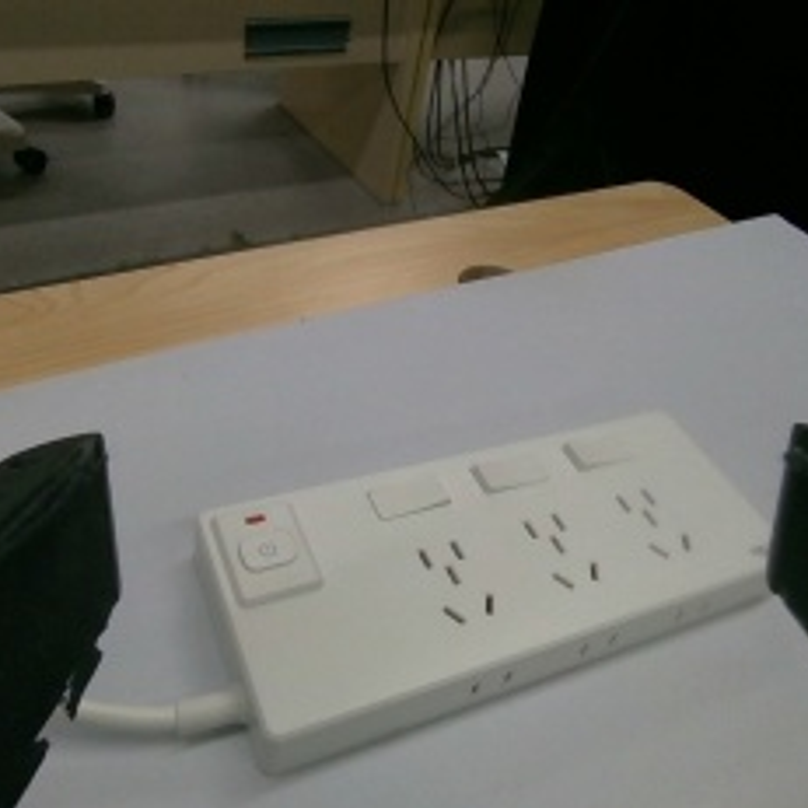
> Grasp planning: width of the power strip? [cm] Just the number.
8.7
> I want to know how far the power strip is from the camera. [cm] Just the number.
26.1
